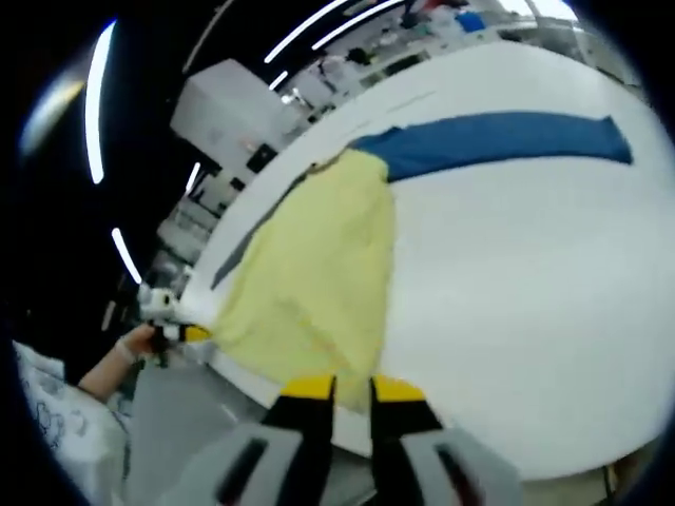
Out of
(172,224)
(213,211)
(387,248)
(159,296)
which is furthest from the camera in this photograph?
(213,211)

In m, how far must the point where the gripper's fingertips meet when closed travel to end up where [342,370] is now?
0.03

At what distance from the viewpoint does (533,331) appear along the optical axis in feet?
0.28

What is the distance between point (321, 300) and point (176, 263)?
20.544 ft

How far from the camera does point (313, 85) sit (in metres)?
1.75

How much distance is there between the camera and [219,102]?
5.861 feet

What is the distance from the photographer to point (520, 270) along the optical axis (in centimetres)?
10.6

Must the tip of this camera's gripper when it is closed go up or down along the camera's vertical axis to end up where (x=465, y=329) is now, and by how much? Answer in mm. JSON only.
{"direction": "up", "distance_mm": 21}

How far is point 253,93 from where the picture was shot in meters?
2.12

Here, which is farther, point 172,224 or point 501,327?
point 172,224

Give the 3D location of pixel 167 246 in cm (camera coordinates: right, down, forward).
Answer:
(-474.4, -66.7, 437.4)

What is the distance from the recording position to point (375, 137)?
0.33 meters

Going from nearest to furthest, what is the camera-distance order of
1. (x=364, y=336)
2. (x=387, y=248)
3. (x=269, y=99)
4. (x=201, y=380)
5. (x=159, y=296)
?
1. (x=364, y=336)
2. (x=387, y=248)
3. (x=201, y=380)
4. (x=159, y=296)
5. (x=269, y=99)

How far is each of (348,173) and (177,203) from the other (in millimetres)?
6515

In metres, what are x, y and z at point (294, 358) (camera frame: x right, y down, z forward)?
(-0.050, 0.083, 0.193)

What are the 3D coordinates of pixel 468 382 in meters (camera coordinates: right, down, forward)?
(0.067, 0.061, 0.098)

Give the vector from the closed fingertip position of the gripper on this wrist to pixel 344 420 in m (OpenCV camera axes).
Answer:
(-0.014, 0.050, 0.004)

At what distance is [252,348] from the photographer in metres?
0.25

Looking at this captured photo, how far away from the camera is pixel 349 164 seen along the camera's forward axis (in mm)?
330

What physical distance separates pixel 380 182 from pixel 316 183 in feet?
0.59

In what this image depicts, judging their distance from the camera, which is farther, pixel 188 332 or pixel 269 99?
pixel 269 99

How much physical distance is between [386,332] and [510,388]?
9.3 cm

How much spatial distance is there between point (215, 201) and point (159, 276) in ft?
8.25

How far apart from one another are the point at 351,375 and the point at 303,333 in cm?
7.3

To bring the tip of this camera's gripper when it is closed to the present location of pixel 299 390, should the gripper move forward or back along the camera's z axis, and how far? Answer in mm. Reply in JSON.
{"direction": "back", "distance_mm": 44}

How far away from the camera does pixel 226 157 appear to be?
251.2 cm
